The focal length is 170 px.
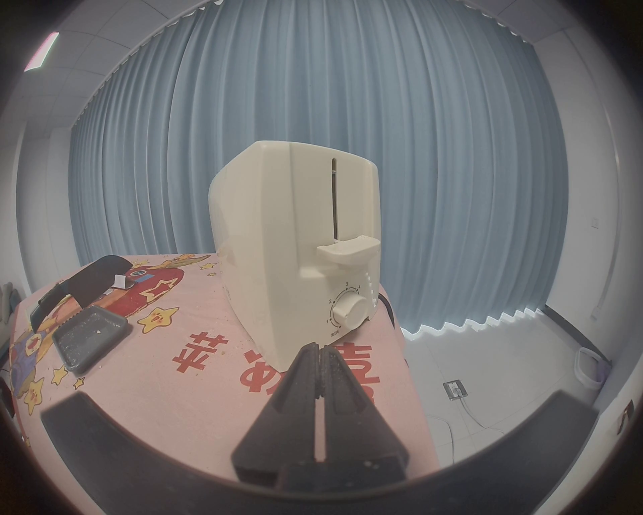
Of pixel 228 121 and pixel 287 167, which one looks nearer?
pixel 287 167

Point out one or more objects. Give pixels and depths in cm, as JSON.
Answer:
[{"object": "round dial", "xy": [348, 308], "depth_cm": 12.1}]

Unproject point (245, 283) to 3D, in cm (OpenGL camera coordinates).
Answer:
(-5.3, -1.8, -11.5)

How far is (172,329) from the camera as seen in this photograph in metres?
0.152

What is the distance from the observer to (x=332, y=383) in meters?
0.061

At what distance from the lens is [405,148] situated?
74.7cm

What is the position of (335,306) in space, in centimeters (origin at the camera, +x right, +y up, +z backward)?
(1.0, -3.6, -12.5)

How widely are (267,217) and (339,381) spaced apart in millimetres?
85

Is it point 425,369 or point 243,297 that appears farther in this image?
point 425,369

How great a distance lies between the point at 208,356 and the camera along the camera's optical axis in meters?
0.127

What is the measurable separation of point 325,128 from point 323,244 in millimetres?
887

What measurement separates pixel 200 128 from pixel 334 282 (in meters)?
1.253

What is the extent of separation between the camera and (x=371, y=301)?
0.533ft

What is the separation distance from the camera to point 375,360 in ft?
0.418

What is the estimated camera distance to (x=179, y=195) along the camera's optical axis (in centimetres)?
87.1

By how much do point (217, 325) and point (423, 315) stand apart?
1.232 m

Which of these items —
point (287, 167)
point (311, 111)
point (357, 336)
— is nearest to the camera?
point (287, 167)

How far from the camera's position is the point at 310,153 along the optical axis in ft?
0.320
